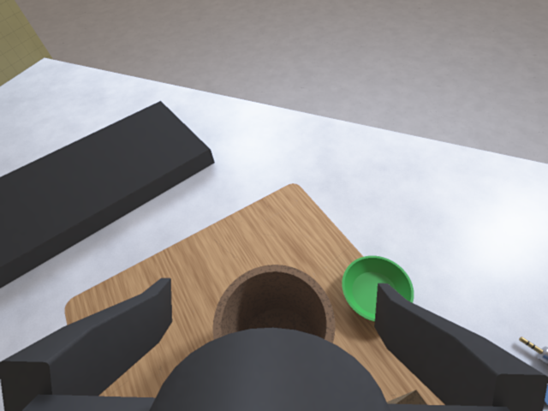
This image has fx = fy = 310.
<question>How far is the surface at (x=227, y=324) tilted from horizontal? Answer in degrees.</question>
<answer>86</answer>
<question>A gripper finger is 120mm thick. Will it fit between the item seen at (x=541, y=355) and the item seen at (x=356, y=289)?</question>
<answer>No</answer>
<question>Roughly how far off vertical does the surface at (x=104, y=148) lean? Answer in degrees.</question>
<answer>90</answer>
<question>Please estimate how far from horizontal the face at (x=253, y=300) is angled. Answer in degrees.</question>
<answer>84</answer>
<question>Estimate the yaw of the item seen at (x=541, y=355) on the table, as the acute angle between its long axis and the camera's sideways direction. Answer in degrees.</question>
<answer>42</answer>
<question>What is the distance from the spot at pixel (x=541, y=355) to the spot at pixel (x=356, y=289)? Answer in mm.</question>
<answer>126</answer>
